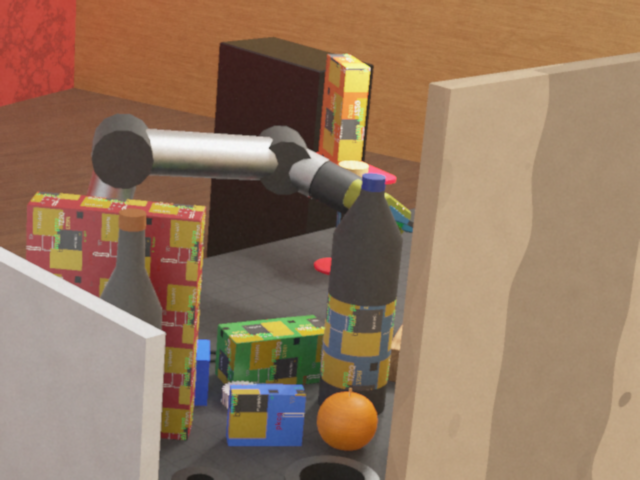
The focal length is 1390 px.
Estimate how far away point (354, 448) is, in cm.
166.9
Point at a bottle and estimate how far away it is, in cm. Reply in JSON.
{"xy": [362, 298], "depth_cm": 171.7}
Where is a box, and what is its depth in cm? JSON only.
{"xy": [270, 351], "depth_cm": 181.5}
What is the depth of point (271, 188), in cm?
203.7
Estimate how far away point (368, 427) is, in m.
1.66
